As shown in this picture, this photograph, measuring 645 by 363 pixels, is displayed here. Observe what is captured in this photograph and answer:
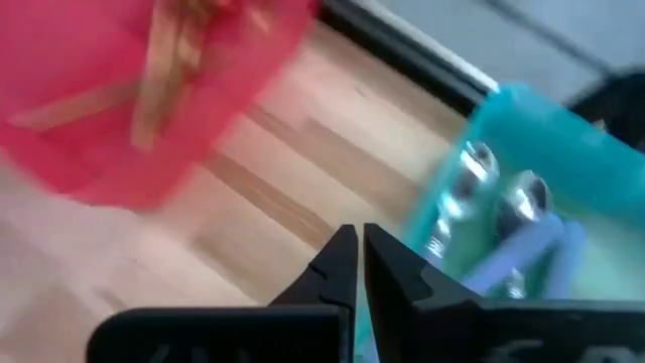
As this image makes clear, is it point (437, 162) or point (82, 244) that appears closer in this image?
point (82, 244)

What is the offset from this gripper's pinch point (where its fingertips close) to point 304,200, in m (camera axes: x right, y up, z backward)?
(-0.025, 0.007, -0.099)

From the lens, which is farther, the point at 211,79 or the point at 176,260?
the point at 211,79

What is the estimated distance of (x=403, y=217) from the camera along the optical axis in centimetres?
21.3

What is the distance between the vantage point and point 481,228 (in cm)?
21.4

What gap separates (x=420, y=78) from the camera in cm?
23.5

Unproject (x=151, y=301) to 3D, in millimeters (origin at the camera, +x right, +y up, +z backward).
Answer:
(-98, -66, -180)

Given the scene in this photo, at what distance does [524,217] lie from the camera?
0.660ft

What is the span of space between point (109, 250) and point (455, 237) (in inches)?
8.21

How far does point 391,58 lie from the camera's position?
0.778ft

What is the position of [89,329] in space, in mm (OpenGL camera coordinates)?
(-127, -78, -173)

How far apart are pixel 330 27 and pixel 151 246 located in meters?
0.194

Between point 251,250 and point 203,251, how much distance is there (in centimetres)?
2.8

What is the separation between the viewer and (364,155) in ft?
0.729

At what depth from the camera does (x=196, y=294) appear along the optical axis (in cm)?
18.4

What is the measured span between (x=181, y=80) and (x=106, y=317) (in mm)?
149

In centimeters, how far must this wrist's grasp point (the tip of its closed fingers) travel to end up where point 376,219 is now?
10.4

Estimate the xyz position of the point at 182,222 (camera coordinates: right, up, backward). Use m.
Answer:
(-0.087, -0.024, -0.195)

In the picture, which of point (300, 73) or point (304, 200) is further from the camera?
point (300, 73)

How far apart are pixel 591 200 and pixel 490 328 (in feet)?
0.828

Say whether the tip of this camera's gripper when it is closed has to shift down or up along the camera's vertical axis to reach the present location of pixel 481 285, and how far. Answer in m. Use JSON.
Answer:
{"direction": "down", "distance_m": 0.043}

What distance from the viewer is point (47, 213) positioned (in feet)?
0.611

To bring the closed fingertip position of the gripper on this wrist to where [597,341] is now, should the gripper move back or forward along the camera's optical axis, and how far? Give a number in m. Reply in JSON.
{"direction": "back", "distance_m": 0.074}

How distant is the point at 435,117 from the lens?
0.237 m

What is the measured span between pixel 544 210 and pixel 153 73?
25.8 centimetres
